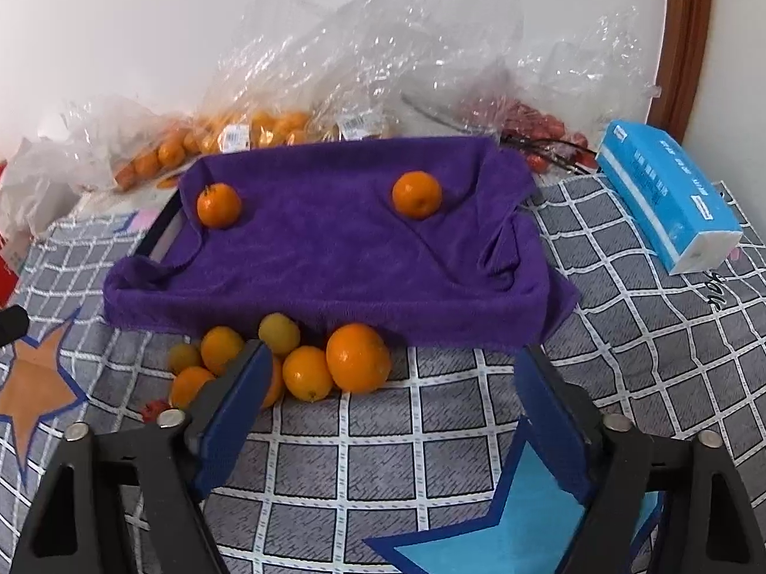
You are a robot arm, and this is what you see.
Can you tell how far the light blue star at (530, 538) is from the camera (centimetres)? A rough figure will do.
That's 13 cm.
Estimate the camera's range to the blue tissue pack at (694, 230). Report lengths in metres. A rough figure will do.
Maybe 0.20 m.
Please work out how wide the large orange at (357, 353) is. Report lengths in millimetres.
Around 35 mm, I'd say.
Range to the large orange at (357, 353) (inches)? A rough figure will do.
8 in, roughly.
